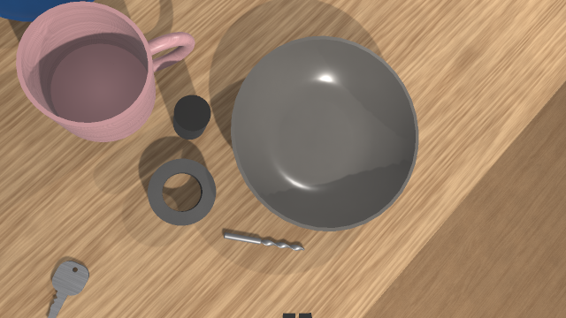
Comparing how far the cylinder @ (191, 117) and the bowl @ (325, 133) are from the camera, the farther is the bowl.
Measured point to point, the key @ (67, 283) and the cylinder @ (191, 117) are 165mm apart.
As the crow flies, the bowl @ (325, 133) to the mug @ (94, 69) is 204mm.
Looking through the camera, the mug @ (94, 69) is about 401mm away.
